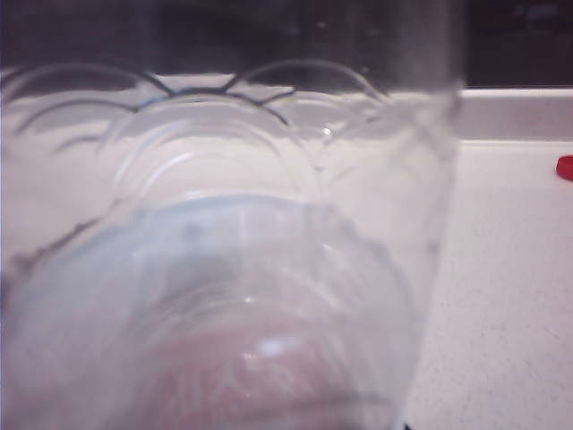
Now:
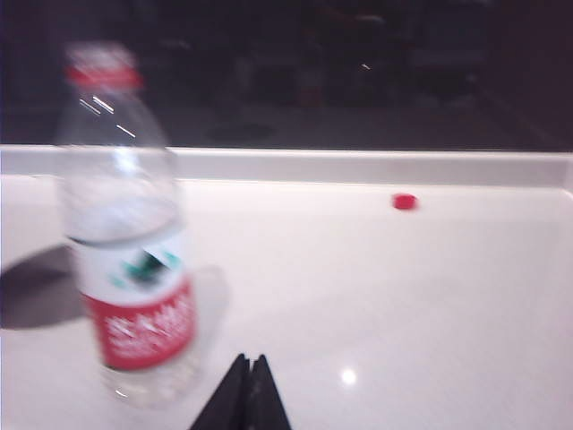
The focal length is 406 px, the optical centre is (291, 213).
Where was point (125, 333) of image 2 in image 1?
out of view
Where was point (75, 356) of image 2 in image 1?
out of view
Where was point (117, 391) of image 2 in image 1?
out of view
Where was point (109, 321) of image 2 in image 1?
out of view
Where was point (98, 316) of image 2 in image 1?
out of view
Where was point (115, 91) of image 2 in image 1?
out of view
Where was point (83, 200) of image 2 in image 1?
out of view
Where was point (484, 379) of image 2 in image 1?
out of view
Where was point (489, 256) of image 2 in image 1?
out of view
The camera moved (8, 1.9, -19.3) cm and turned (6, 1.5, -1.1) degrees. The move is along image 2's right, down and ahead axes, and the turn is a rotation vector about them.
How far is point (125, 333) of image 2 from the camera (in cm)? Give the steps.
In image 1: out of view, so can't triangulate
Estimated depth ≈ 23.9 cm
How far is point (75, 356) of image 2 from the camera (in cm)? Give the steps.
In image 1: out of view, so can't triangulate
Estimated depth ≈ 31.8 cm
